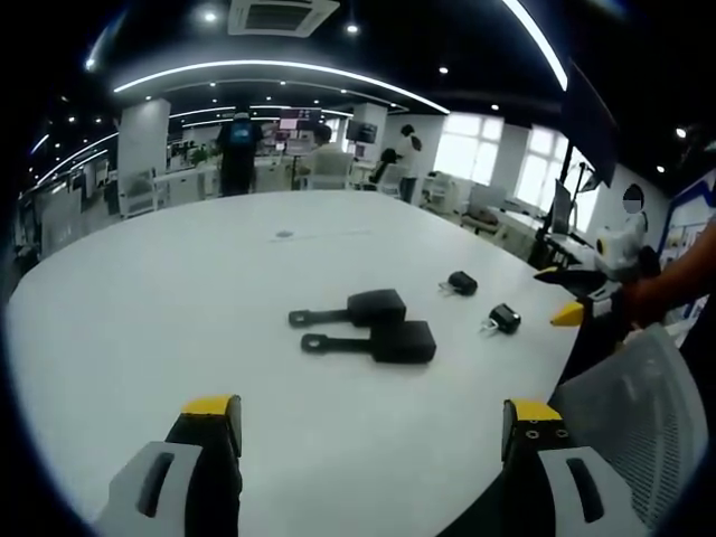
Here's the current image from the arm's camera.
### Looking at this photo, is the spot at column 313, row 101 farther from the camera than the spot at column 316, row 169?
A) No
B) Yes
B

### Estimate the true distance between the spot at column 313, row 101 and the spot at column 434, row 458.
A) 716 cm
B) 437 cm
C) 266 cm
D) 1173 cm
A

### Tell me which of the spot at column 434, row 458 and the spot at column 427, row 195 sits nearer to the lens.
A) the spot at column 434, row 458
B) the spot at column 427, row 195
A

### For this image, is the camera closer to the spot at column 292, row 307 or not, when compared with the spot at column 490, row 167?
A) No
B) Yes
B

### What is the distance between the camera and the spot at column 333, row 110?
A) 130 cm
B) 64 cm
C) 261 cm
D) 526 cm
D

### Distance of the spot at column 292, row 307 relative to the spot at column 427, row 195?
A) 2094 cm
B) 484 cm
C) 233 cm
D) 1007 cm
B

